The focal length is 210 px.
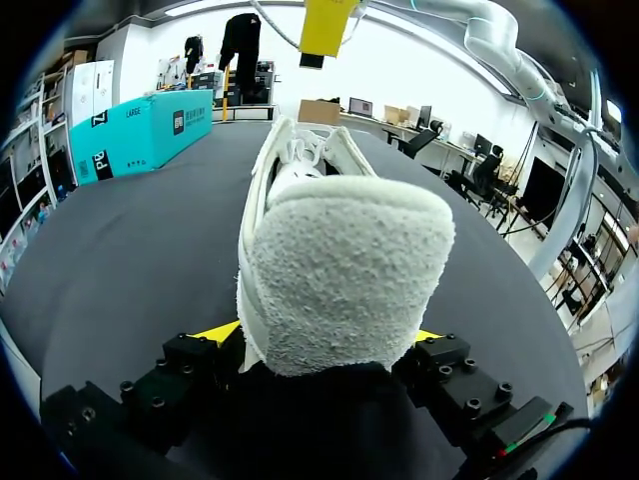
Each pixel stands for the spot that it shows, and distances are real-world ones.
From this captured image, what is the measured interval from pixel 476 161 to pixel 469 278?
4.157 m

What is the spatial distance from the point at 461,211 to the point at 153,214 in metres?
0.515

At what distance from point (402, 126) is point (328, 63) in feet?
4.655

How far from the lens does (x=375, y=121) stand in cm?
236.6

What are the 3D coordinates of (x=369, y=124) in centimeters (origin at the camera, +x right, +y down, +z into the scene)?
(74.5, -172.3, 260.2)

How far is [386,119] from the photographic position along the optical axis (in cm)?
258.3

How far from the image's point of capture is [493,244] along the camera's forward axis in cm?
27.4

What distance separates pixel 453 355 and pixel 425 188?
0.416 m

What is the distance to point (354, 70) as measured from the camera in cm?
224.6

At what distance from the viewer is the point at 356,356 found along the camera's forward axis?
0.063 meters

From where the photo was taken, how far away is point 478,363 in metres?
0.116

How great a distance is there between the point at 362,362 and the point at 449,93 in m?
4.331

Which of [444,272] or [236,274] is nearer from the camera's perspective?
[236,274]

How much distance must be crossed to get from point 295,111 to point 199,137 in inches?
103.40

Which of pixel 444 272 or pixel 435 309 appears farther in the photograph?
pixel 444 272

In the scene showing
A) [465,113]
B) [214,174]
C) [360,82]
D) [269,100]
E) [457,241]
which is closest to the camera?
[457,241]

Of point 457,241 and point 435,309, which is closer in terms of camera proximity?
point 435,309

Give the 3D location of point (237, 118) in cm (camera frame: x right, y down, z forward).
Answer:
(-119.0, -186.5, 254.4)

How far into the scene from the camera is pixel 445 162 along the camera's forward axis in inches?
130.39

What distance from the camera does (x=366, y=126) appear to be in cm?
269.0

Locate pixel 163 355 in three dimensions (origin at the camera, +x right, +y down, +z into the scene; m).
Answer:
(-0.100, 0.071, 0.095)

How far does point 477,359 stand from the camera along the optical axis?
4.69 inches

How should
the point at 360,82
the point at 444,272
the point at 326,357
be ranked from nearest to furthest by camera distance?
the point at 326,357 → the point at 444,272 → the point at 360,82
